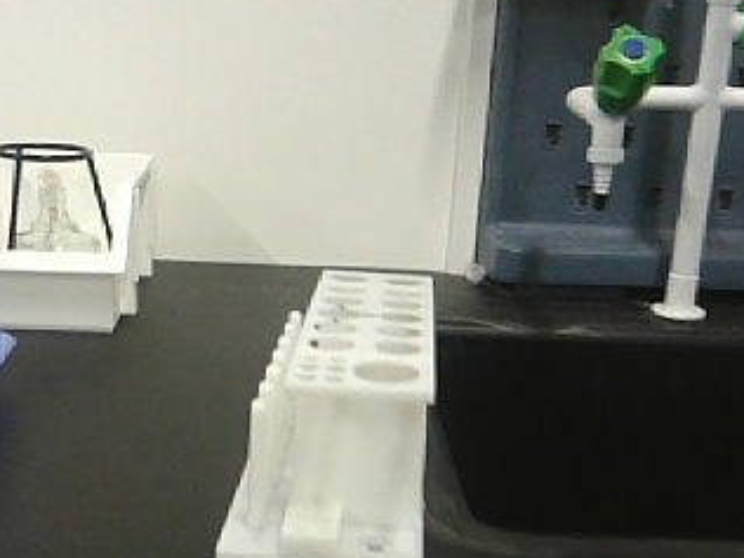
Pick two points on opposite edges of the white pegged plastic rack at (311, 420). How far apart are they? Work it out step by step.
Actual size ≈ 8.8 cm
Edge pixels: (249, 416), (425, 428)
Size in pixels = √((425 - 249)² + (428 - 416)²) = 176 px
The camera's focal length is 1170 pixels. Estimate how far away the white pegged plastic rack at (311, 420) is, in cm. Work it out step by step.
Depth = focal length × actual size / size in pixels = 1170 × 8.8 / 176 = 58.5 cm
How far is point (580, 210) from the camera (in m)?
1.113
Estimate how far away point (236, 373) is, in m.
0.835
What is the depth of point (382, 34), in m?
1.092
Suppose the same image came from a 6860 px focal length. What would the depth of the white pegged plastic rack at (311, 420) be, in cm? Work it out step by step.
Depth = focal length × actual size / size in pixels = 6860 × 8.8 / 176 = 343.0 cm
